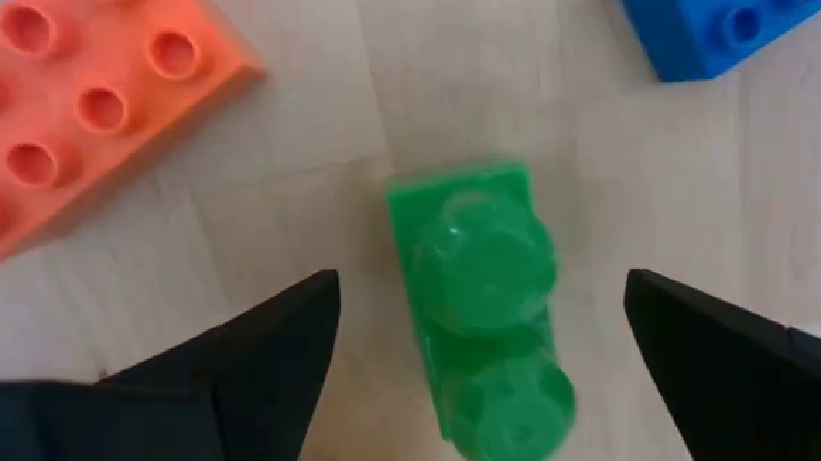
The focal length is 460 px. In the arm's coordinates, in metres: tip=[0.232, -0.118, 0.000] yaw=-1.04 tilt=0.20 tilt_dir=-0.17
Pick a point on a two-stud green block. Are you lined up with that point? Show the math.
Two-stud green block: at (478, 292)
Going straight down, the gripper lands at: (484, 287)
Offset right in the picture ~ -0.006 m
Offset up in the picture ~ 0.007 m
Picture right, in the arm's axes = (cos(yaw), sin(yaw)) = (cos(-1.04), sin(-1.04)) = (0.506, -0.862)
Picture up, in the arm's axes = (-sin(yaw), cos(yaw)) = (0.862, 0.506)
Move = offset right * picture right + offset up * picture up = -0.006 * (0.506, -0.862) + 0.007 * (0.862, 0.506) = (0.003, 0.009) m
Goal = tip + move = (0.232, -0.118) + (0.003, 0.009) = (0.235, -0.109) m
Distance to move = sqrt(0.003**2 + 0.009**2) = 0.009 m
Lined up (within 0.02 m)? 0.009 < 0.02, so yes
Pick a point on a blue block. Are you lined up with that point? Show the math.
Blue block: at (727, 9)
Going straight down, the gripper lands at: (484, 287)
Offset right in the picture ~ 0.049 m
Offset up in the picture ~ 0.063 m
Picture right, in the arm's axes = (cos(yaw), sin(yaw)) = (cos(-1.04), sin(-1.04)) = (0.506, -0.862)
Picture up, in the arm's axes = (-sin(yaw), cos(yaw)) = (0.862, 0.506)
Move = offset right * picture right + offset up * picture up = 0.049 * (0.506, -0.862) + 0.063 * (0.862, 0.506) = (0.079, -0.010) m
Goal = tip + move = (0.232, -0.118) + (0.079, -0.010) = (0.311, -0.128) m
Distance to move = sqrt(0.079**2 + (-0.010)**2) = 0.080 m
Lined up (within 0.02 m)? 0.080 >= 0.02, so no
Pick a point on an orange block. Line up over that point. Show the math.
Orange block: at (82, 86)
Going straight down, the gripper lands at: (484, 287)
Offset right in the picture ~ -0.077 m
Offset up in the picture ~ 0.045 m
Picture right, in the arm's axes = (cos(yaw), sin(yaw)) = (cos(-1.04), sin(-1.04)) = (0.506, -0.862)
Picture up, in the arm's axes = (-sin(yaw), cos(yaw)) = (0.862, 0.506)
Move = offset right * picture right + offset up * picture up = -0.077 * (0.506, -0.862) + 0.045 * (0.862, 0.506) = (0.000, 0.089) m
Goal = tip + move = (0.232, -0.118) + (0.000, 0.089) = (0.232, -0.029) m
Distance to move = sqrt(0.000**2 + 0.089**2) = 0.089 m
Lined up already (within 0.02 m)? 0.089 >= 0.02, so no
